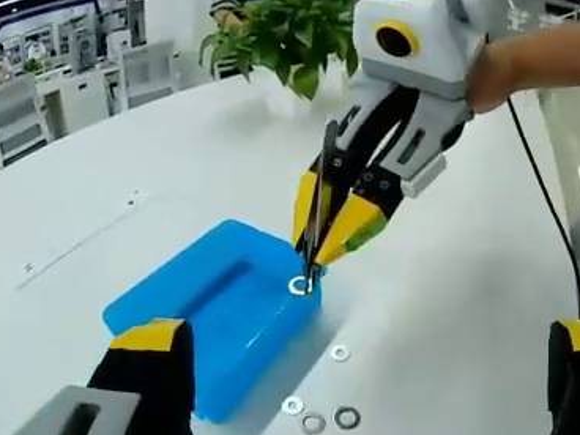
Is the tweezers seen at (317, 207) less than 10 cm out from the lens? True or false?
False.
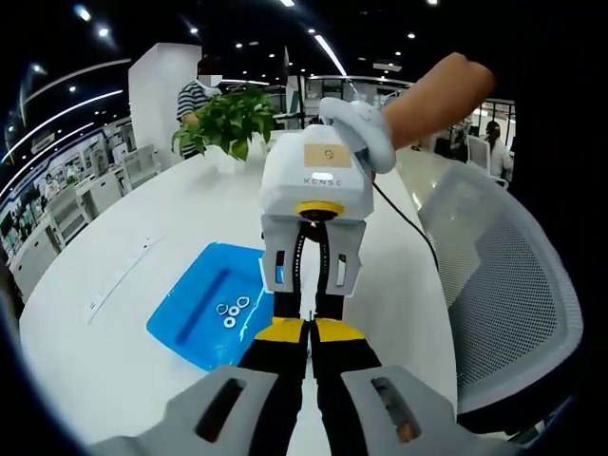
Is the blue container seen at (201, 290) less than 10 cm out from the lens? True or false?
False.
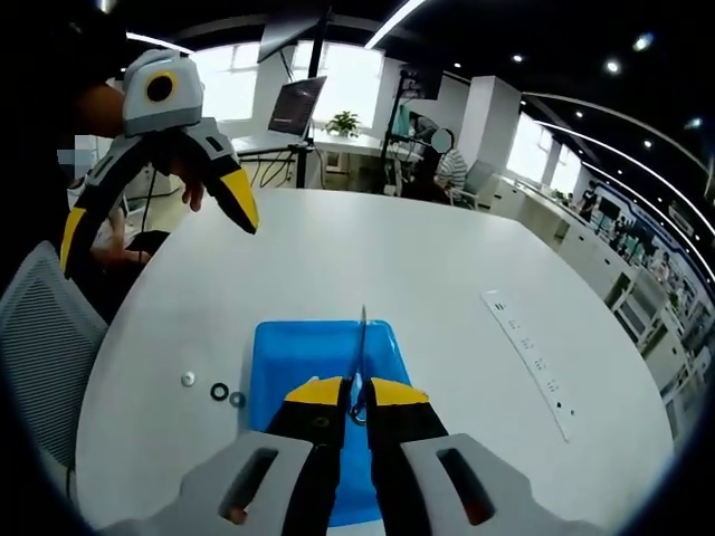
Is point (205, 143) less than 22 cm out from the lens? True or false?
True.
